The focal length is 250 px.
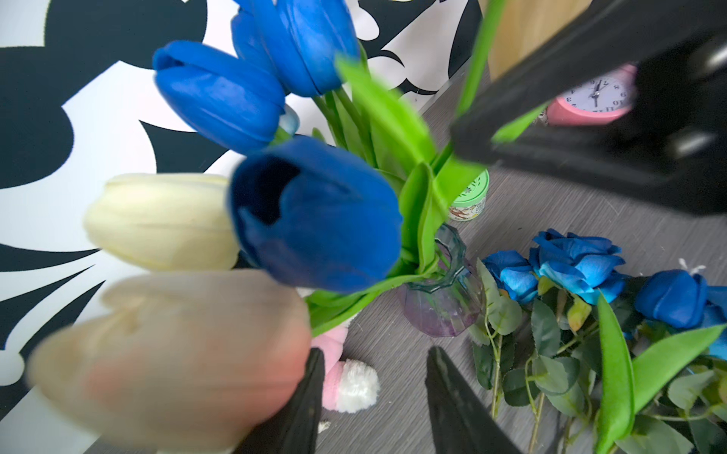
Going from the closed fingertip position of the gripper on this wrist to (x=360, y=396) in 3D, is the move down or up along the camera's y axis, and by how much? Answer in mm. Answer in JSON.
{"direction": "down", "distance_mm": 123}

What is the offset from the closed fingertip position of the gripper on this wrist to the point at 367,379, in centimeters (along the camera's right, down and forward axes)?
(-0.3, 11.2, 17.8)

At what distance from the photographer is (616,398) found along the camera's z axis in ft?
0.62

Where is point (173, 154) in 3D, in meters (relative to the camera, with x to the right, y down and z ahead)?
(-0.223, -0.068, 0.287)

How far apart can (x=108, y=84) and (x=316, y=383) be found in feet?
1.03

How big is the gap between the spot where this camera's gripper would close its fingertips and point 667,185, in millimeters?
108

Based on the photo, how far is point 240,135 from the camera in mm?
106

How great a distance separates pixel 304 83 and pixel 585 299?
265 mm

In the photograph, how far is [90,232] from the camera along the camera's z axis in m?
0.08

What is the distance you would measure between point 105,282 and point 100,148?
0.16 m

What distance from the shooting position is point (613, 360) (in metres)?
0.20

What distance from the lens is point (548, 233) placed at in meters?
0.24

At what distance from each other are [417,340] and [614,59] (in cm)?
30.3

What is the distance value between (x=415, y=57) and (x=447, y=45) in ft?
0.30

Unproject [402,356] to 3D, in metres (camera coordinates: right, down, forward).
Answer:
(0.039, 0.156, 0.307)

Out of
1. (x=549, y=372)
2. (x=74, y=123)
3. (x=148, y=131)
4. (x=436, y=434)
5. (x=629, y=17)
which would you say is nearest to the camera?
(x=629, y=17)

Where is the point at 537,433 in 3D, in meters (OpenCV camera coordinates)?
(0.159, 0.192, 0.241)

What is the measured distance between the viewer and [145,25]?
0.23m

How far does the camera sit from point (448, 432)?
78mm

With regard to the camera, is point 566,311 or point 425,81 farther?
point 425,81

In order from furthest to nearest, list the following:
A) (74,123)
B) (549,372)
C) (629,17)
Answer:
(74,123) > (549,372) > (629,17)

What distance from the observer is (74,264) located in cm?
27.4

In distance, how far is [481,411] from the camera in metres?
0.07

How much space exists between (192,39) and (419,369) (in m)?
0.41

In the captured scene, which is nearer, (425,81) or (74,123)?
(74,123)

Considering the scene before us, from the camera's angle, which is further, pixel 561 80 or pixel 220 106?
pixel 220 106

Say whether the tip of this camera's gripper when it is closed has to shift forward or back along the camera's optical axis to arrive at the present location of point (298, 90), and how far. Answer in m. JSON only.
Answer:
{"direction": "forward", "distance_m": 0.019}
